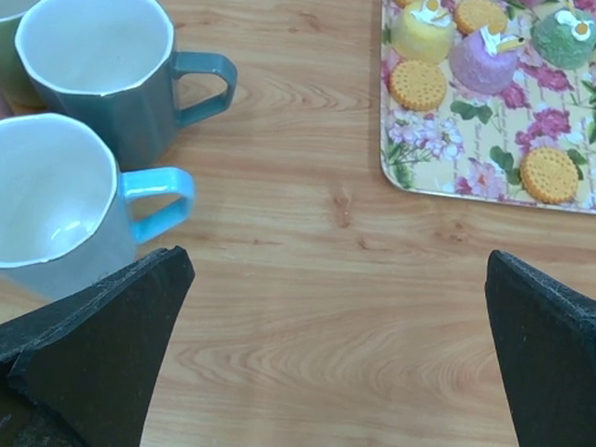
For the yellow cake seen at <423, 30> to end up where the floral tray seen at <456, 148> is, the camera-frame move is 2 cm right, 10 cm down and 1 cm back.
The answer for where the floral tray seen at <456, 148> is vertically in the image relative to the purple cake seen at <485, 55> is down.
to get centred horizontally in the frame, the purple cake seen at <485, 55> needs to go left.
